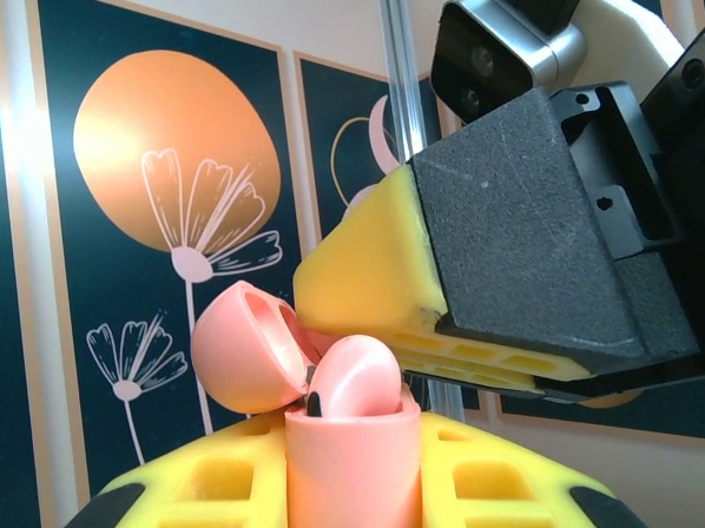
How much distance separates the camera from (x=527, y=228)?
8.7cm

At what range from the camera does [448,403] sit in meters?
0.847

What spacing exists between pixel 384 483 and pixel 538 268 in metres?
0.046

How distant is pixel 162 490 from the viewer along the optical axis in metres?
0.060

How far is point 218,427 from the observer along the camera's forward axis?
1.881ft

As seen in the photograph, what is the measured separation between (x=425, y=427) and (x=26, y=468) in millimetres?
511

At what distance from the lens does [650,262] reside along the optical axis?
0.090m

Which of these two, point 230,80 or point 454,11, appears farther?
point 230,80

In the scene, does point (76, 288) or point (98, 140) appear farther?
point (98, 140)

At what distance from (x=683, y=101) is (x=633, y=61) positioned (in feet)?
0.132

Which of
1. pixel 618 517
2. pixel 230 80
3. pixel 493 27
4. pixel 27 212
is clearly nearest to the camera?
pixel 618 517

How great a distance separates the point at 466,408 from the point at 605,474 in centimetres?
24.0

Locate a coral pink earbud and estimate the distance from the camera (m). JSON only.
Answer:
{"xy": [355, 381], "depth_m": 0.072}

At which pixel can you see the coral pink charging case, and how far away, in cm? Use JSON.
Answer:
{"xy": [351, 474], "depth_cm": 6.3}

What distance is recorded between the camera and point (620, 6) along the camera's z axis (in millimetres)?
125

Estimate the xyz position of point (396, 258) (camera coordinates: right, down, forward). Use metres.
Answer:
(0.008, -0.001, 0.090)

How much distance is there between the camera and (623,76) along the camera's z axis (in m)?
0.133

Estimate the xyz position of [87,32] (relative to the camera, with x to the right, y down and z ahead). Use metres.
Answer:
(-0.300, -0.263, 0.522)

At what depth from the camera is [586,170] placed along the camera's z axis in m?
0.105
